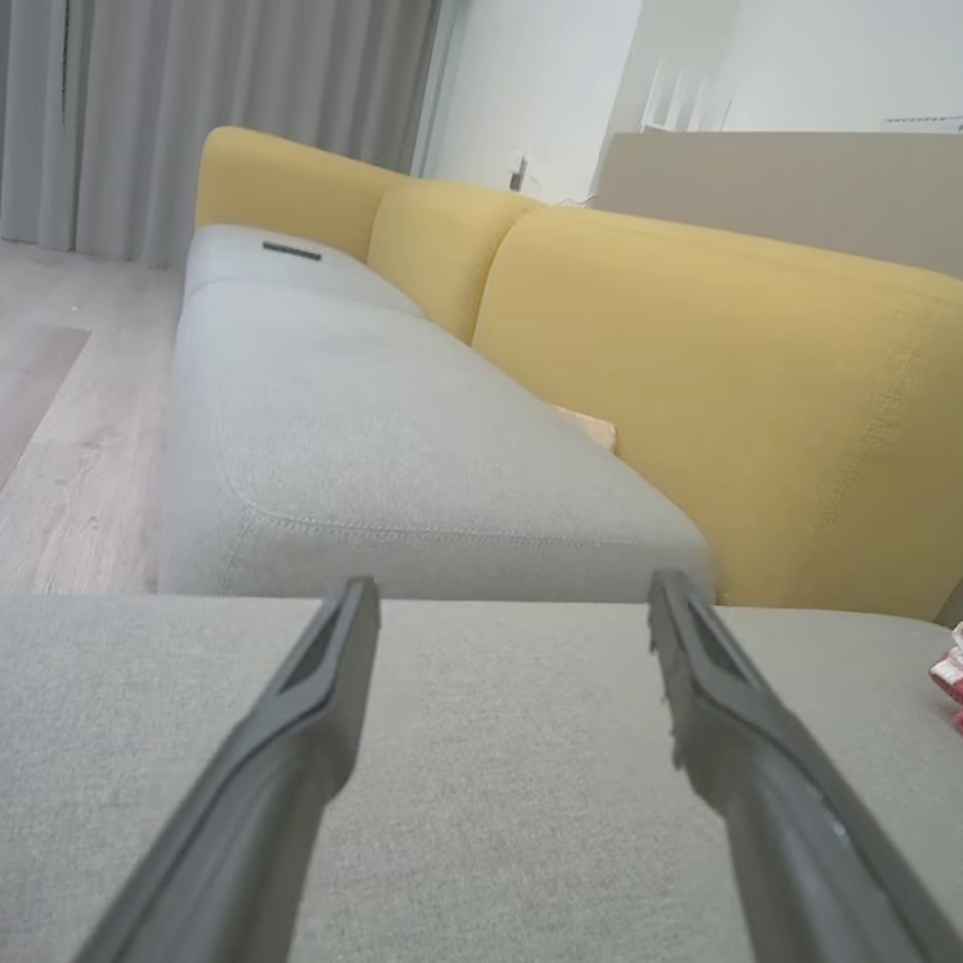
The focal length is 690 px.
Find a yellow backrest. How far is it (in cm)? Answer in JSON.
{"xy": [823, 387], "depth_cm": 74.1}
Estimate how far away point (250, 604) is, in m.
0.377
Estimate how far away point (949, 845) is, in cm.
32.3
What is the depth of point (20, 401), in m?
1.434
